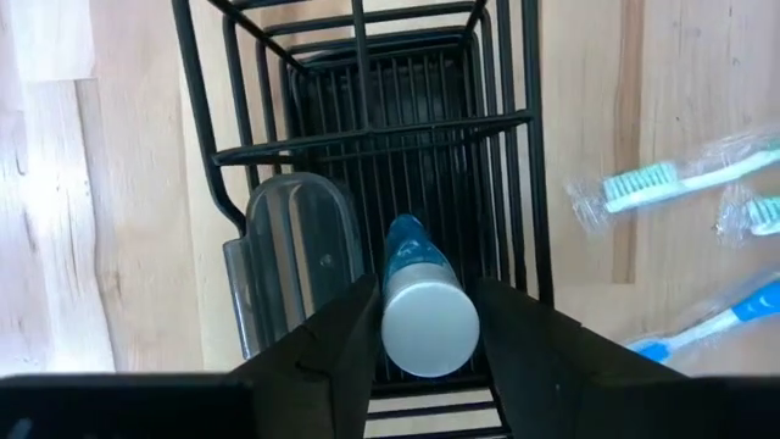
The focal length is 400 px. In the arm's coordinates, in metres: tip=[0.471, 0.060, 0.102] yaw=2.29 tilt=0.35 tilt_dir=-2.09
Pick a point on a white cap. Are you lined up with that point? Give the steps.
White cap: at (419, 287)
Going straight down, the gripper lands at: (429, 292)
Gap right in the picture ≈ -0.002 m
Gap up in the picture ≈ 0.005 m
Picture right, in the arm's axes = (cos(yaw), sin(yaw)) = (cos(2.29), sin(2.29)) = (-0.659, 0.752)
Picture up, in the arm's axes = (-sin(yaw), cos(yaw)) = (-0.752, -0.659)
Move = gap right · picture right + gap up · picture up = -0.002 · (-0.659, 0.752) + 0.005 · (-0.752, -0.659) = (-0.002, -0.005) m
Target = tip + move = (0.471, 0.060) + (-0.002, -0.005) = (0.469, 0.055) m
Distance to move = √((-0.002)² + (-0.005)²) = 0.005 m
Lined up (within 0.02 m)? 0.005 < 0.02, so yes
